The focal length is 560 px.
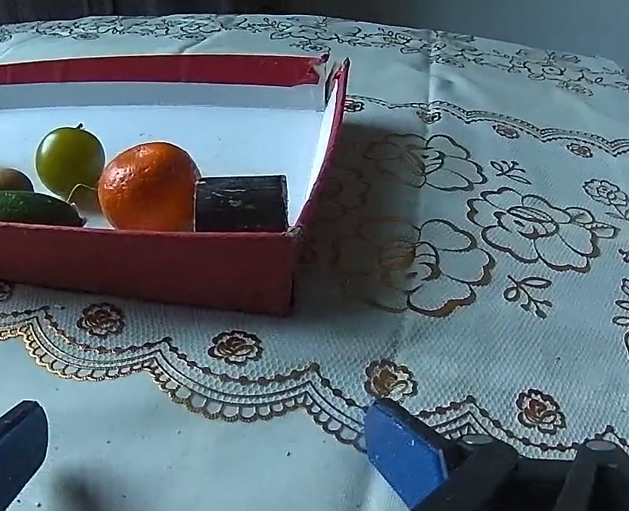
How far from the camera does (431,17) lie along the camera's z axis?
1.11 m

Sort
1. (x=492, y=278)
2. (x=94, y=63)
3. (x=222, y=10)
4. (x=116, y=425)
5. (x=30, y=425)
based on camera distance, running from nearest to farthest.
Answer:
(x=30, y=425) → (x=116, y=425) → (x=492, y=278) → (x=94, y=63) → (x=222, y=10)

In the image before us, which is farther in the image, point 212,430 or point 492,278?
point 492,278

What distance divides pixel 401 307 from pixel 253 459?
0.08 meters

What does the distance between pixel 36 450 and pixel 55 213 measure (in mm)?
124

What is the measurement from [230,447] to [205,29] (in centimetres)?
47.8

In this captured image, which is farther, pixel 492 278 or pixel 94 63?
pixel 94 63

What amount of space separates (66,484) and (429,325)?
0.13 meters

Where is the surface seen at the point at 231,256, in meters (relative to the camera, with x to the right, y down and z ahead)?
(-0.028, 0.000, 0.188)

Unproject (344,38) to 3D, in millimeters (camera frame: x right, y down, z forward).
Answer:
(34, -207, 520)

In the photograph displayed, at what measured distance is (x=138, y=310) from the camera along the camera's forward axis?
0.20 metres

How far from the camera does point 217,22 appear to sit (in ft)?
1.84

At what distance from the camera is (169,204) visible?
0.22 meters

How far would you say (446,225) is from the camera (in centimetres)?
25.8

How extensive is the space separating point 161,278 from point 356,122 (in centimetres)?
19.6

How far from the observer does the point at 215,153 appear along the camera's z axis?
11.90 inches

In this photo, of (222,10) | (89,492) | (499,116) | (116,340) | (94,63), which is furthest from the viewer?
(222,10)

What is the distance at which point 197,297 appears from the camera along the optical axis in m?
0.20

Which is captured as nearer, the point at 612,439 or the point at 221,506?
the point at 221,506

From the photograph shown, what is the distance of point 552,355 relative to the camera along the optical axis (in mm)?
194

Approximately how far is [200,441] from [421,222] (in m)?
0.15

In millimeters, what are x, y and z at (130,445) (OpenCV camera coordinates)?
(-53, 56, 154)

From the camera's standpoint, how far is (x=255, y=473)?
0.15m
